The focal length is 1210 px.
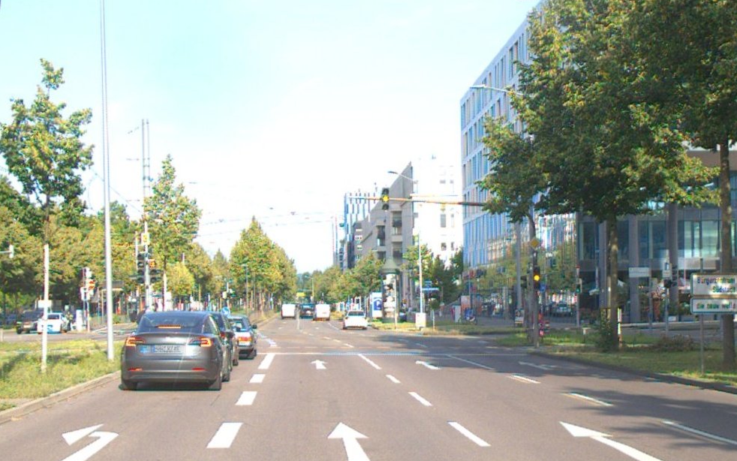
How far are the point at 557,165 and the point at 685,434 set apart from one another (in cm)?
2317

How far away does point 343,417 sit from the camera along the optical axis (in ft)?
60.5

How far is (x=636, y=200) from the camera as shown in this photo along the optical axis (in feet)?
123

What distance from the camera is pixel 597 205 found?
3884 cm

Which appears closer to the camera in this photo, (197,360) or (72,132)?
(197,360)

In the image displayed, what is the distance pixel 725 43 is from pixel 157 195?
93.8ft

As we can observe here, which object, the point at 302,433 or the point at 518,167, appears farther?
the point at 518,167

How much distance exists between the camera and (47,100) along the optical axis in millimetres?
25371

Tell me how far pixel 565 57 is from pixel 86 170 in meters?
18.5

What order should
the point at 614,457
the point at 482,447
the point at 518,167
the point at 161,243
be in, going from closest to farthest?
the point at 614,457 < the point at 482,447 < the point at 518,167 < the point at 161,243

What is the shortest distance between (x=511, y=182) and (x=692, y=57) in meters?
13.8

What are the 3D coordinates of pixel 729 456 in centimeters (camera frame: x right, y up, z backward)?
(392, -234, -1295)

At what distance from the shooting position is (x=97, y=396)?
23204 millimetres

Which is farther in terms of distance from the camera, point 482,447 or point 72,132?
point 72,132

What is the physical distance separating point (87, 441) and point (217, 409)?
5.10 metres

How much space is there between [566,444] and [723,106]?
13.8 m

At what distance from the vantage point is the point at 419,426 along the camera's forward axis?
16796mm

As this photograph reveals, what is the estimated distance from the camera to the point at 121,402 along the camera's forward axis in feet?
71.8

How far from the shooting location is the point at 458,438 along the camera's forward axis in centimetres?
1513

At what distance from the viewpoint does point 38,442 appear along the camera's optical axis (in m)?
14.7

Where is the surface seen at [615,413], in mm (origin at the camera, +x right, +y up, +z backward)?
(3925, -2766, -19018)

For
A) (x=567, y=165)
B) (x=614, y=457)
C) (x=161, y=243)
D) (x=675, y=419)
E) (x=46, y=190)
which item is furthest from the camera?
(x=161, y=243)

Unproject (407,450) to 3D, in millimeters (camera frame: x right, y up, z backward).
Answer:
(445, -2391, -13716)
